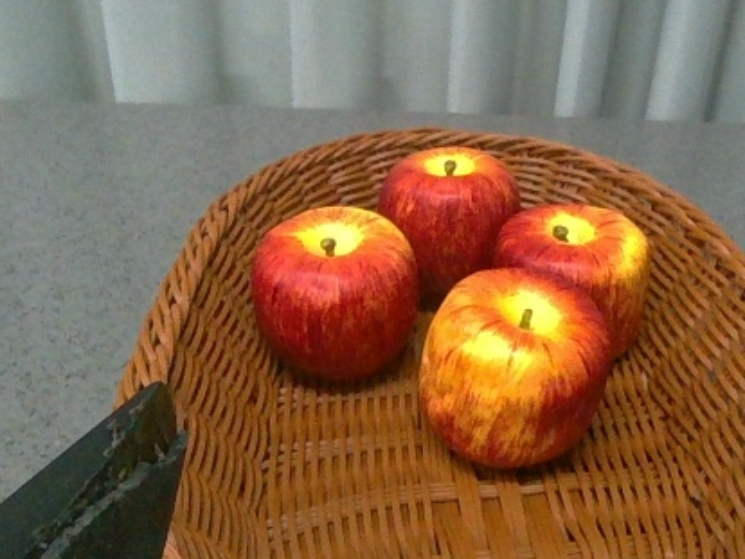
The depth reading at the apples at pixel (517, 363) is 242 mm.
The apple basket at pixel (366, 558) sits 238 mm from the camera.
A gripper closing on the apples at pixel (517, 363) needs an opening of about 66 mm.
